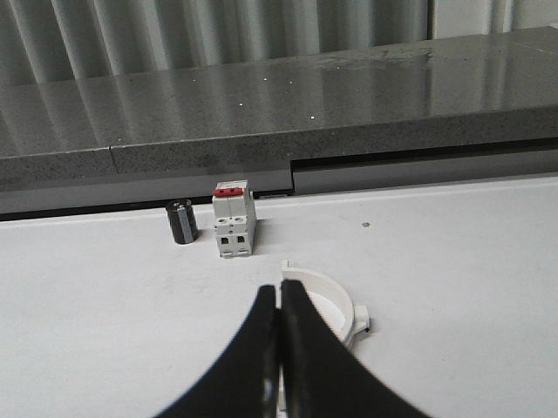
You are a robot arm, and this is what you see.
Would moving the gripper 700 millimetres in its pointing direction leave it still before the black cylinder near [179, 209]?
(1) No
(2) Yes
(1) No
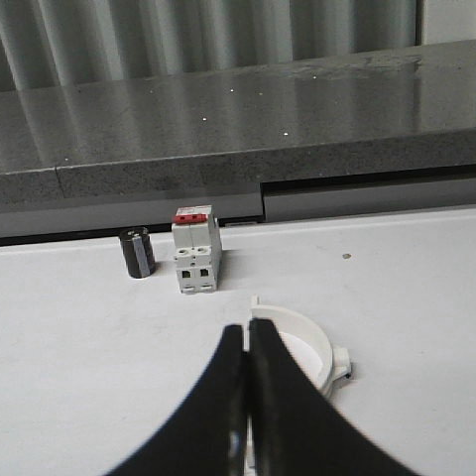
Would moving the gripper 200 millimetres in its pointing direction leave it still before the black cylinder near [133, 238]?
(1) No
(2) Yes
(2) Yes
